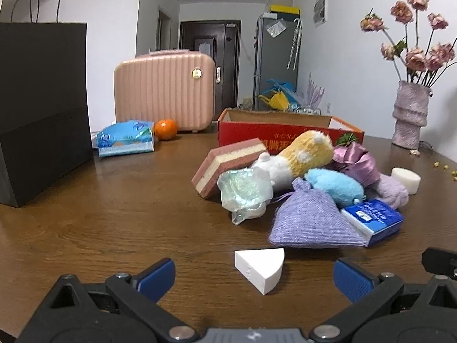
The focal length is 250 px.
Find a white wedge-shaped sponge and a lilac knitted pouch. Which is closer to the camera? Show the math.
White wedge-shaped sponge: pixel (261, 269), depth ≈ 19.8 cm
Lilac knitted pouch: pixel (310, 220), depth ≈ 24.2 cm
Depths: 19.8 < 24.2
Answer: white wedge-shaped sponge
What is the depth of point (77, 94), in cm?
39.9
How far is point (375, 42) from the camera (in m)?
1.190
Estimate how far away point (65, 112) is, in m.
0.376
